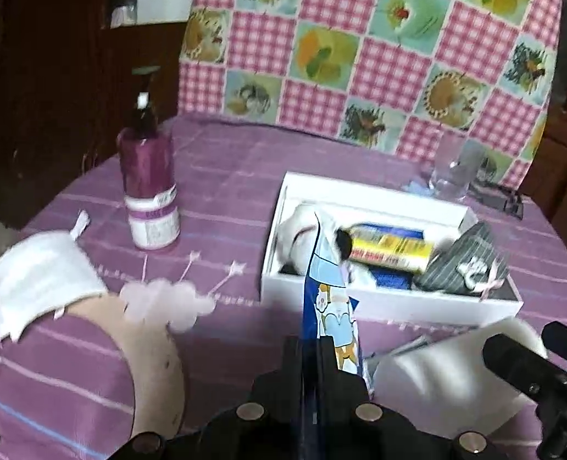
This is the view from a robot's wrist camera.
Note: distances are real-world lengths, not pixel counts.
Operator: Distance, pixel (344, 448) to pixel (232, 316)? A rough figure will do.
Robot: 241mm
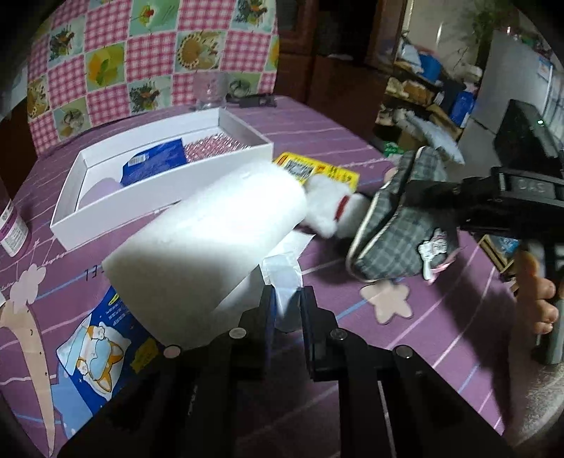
Operator: Distance, pixel (357, 111) to pixel (417, 289)? A rough figure will do.
Robot: 814mm
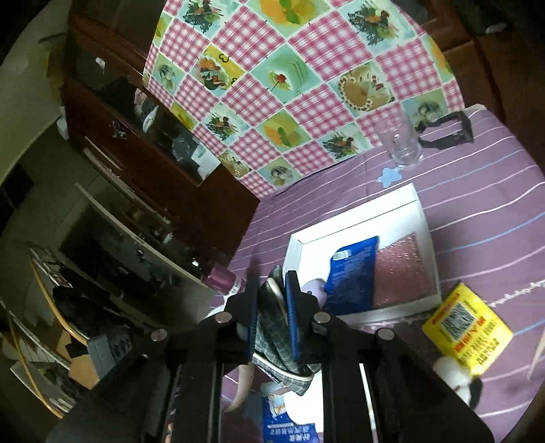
Operator: Distance, pixel (369, 285) to pixel (214, 88)? A rough figure will do.
Robot: 557mm
